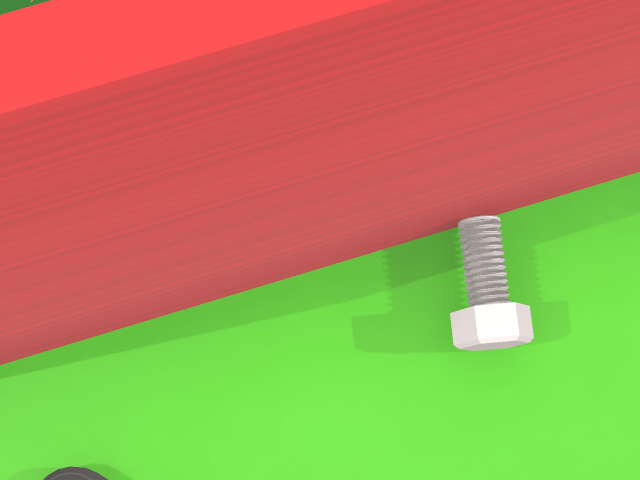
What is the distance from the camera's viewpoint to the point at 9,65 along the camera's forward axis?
150 millimetres

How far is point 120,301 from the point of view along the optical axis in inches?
11.02

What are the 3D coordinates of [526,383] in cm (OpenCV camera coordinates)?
(5.7, 3.9, 30.9)

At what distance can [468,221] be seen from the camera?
1.002 feet

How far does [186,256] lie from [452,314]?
3.26 inches

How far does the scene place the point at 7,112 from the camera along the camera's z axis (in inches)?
5.86

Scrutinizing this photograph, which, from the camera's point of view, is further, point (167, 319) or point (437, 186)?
point (167, 319)

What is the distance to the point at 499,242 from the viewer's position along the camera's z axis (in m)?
0.305

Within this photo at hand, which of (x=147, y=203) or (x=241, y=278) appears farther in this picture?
(x=241, y=278)

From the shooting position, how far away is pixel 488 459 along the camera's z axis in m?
0.305

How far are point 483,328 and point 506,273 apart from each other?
19mm

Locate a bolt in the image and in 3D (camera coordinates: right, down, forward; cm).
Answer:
(487, 292), at (4.5, 1.4, 30.0)

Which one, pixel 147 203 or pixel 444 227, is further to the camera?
pixel 444 227

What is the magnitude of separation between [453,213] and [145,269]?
8.8 centimetres

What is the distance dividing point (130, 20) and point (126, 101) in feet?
0.039

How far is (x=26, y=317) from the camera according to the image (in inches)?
10.47

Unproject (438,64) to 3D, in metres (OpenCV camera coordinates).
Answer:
(0.019, -0.028, 0.182)

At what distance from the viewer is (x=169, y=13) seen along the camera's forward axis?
0.151 m
